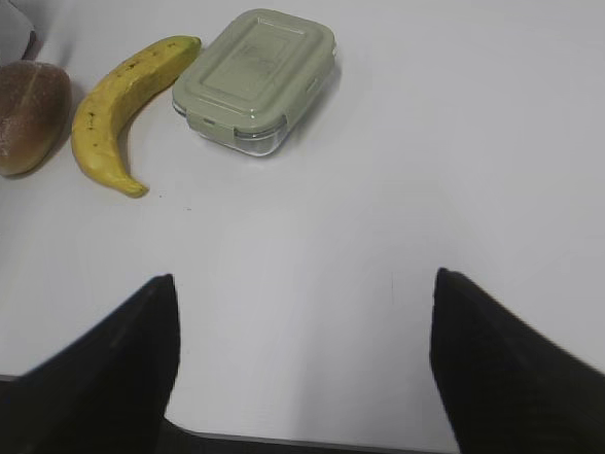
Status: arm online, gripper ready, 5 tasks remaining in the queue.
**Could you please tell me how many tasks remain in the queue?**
5 tasks

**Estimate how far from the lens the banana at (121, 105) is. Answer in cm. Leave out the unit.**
45.2

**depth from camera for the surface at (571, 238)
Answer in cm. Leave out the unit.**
38.0

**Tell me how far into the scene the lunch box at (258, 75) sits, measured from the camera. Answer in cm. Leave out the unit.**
41.2

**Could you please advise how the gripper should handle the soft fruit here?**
Gently, to avoid bruising it

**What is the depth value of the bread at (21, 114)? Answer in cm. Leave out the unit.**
41.6

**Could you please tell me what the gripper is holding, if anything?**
Nothing

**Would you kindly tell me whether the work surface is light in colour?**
Yes, the work surface is white or very pale.

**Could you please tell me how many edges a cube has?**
A cube has twelve edges.

